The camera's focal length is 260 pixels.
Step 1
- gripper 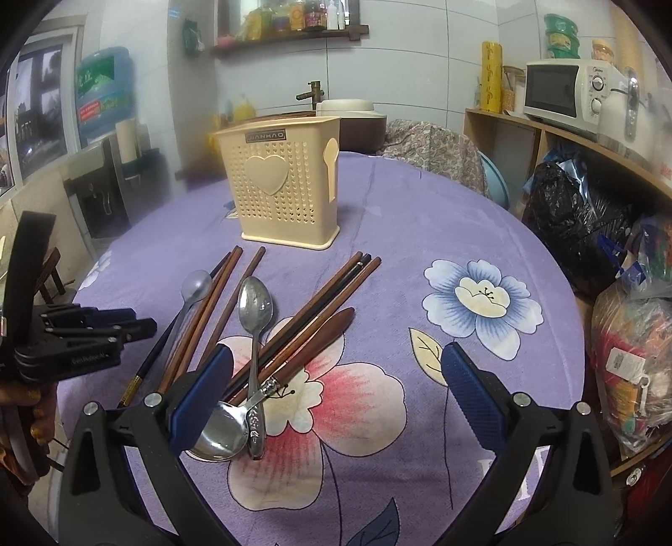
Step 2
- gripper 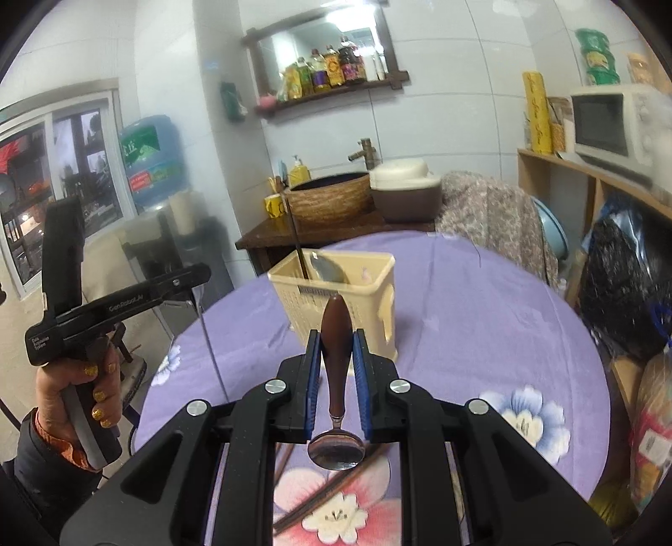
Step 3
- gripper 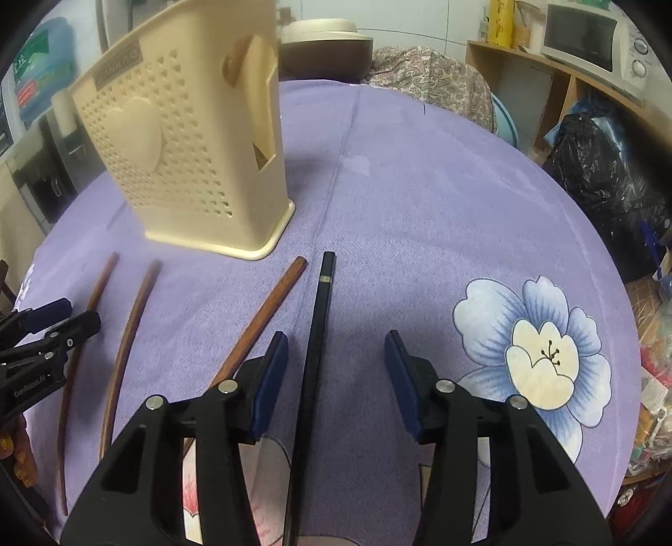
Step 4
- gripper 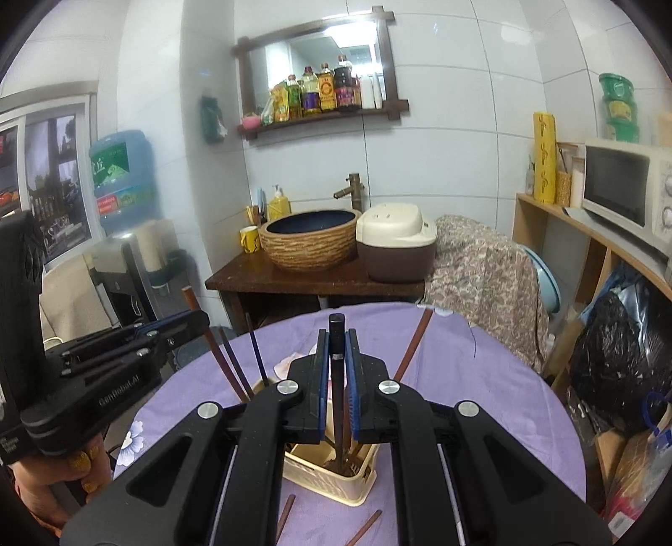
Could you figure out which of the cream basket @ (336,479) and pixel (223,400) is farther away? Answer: Pixel (223,400).
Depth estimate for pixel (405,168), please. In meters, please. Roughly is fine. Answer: About 1.02 m.
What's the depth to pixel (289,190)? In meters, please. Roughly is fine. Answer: About 1.17 m.
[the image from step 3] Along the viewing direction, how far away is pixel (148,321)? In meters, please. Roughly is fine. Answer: About 0.13 m.
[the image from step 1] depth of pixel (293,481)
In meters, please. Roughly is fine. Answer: About 0.12 m.
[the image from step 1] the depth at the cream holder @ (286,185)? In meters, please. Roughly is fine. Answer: About 0.28 m.
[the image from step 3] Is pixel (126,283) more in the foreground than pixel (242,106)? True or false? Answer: False.
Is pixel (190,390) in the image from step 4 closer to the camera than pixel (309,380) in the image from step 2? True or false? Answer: False.
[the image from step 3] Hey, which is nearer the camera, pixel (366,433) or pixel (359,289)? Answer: Pixel (366,433).
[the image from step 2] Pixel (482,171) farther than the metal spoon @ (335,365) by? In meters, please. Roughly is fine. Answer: About 0.91 m.
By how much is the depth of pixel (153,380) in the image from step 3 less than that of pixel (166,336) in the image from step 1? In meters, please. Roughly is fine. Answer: 0.10 m.
